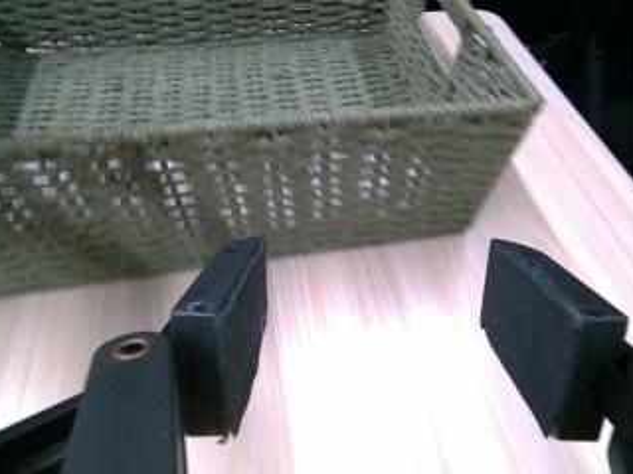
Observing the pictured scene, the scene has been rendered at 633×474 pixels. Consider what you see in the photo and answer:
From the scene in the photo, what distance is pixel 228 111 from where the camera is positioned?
37.9 centimetres

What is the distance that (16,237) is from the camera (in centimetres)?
22.8

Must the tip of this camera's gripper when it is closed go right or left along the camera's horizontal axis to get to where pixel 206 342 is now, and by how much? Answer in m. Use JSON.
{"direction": "left", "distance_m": 0.031}

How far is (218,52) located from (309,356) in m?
0.320

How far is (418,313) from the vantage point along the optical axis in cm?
27.4

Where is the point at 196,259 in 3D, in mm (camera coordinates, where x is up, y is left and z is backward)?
(-14, 76, -277)

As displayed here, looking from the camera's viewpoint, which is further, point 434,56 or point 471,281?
point 434,56

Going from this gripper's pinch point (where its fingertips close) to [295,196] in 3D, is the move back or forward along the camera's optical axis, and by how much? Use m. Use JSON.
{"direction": "forward", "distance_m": 0.132}

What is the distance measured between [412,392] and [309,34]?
0.363 metres

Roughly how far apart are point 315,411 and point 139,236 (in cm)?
14.0

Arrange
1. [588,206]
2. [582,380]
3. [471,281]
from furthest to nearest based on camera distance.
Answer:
[588,206] > [471,281] > [582,380]

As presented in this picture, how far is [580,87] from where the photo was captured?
1.235m

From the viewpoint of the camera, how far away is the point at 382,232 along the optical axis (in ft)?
0.951

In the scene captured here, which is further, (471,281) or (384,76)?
(384,76)

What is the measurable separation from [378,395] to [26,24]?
0.429 m

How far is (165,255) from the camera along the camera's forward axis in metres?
0.266

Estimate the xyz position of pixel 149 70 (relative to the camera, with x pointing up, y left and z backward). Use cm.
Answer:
(15.7, 15.6, -40.7)

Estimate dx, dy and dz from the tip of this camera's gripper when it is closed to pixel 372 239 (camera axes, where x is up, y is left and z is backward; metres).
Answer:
(0.004, -0.026, -0.185)

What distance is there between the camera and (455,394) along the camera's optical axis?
245 mm

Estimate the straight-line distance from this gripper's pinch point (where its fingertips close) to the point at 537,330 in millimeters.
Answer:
45

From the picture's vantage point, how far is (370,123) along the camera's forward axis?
20.8cm

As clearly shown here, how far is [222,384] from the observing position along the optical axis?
0.070m

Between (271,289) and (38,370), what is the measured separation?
0.139 m

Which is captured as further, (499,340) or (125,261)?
(125,261)

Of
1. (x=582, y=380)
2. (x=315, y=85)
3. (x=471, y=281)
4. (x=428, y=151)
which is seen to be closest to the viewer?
(x=582, y=380)

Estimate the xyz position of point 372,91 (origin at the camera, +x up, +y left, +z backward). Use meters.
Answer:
(0.136, -0.053, -0.401)

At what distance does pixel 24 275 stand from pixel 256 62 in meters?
0.277
